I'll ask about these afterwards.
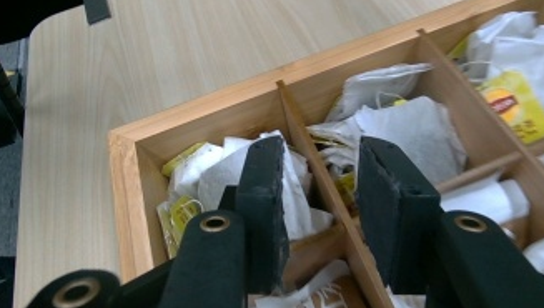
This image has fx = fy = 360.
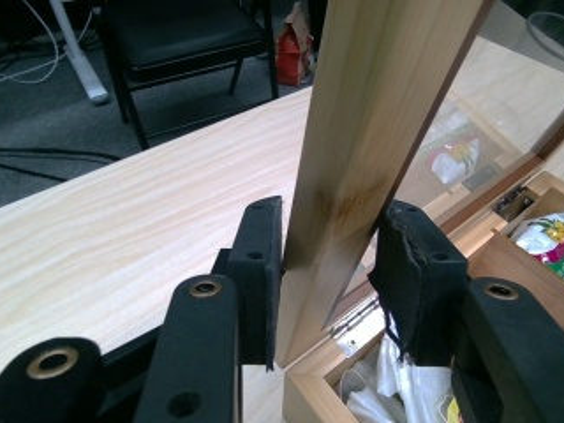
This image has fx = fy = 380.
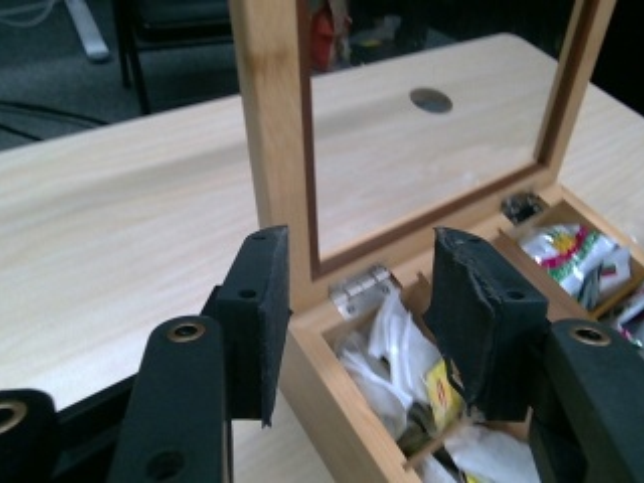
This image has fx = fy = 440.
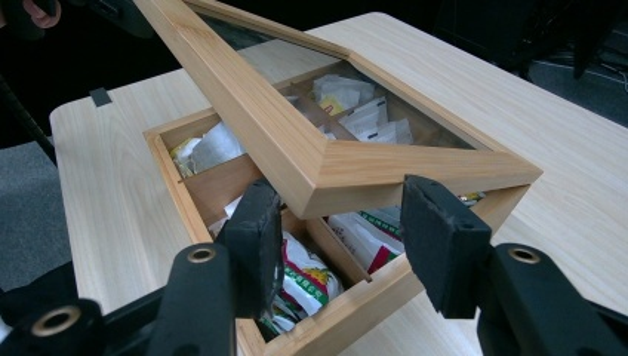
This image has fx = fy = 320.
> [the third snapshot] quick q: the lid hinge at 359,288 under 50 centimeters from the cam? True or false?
True
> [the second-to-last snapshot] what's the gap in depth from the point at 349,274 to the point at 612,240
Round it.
I'd say 6 centimeters.
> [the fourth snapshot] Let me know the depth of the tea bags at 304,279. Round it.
Approximately 19 centimeters.
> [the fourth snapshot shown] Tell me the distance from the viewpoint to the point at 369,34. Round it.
58 centimeters or so.
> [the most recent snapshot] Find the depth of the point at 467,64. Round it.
Looks like 51 centimeters.
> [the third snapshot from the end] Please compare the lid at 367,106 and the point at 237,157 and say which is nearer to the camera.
It looks like the lid at 367,106 is nearer.
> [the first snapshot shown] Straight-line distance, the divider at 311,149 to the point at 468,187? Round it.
Estimated: 6 centimeters.
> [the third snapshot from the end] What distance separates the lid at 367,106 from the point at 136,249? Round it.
Close to 27 centimeters.
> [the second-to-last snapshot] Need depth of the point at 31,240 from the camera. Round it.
30 centimeters, roughly.
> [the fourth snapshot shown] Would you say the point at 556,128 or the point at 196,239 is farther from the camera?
I think the point at 556,128.
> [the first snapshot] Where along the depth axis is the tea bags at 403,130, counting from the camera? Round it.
It's about 14 centimeters away.
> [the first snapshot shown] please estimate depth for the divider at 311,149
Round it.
Around 14 centimeters.
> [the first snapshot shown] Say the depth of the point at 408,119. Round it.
Around 14 centimeters.
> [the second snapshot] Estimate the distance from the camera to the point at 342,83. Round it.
7 centimeters from the camera.
